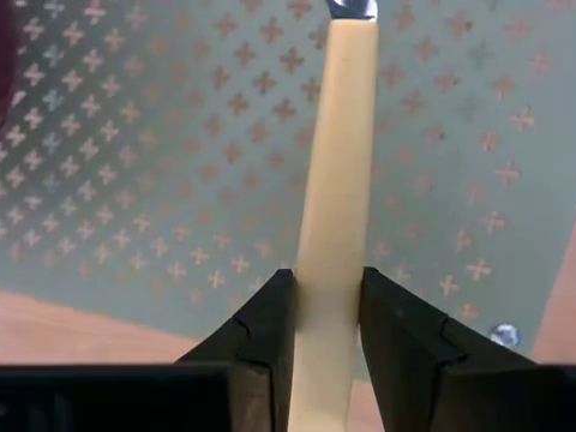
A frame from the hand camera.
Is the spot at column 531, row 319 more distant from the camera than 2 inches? Yes
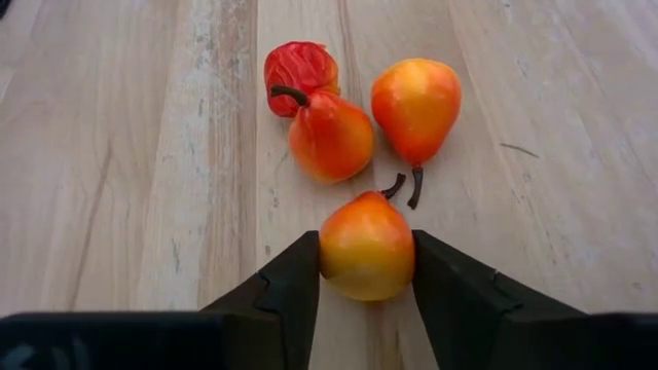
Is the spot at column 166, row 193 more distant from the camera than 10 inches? No
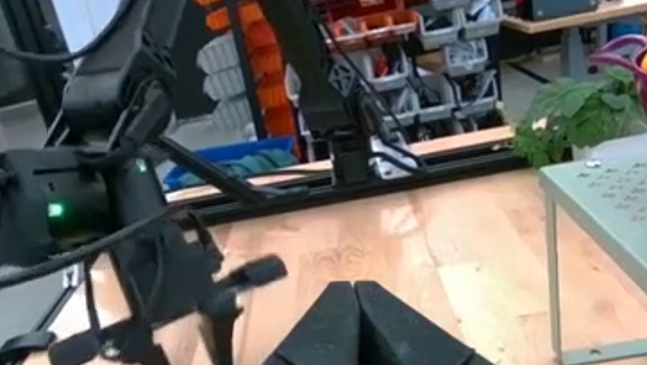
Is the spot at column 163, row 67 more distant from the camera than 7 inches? Yes
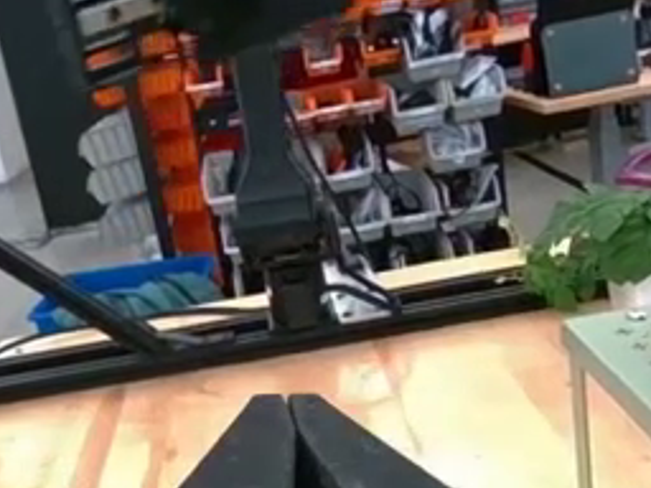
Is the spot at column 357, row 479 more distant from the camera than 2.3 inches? Yes
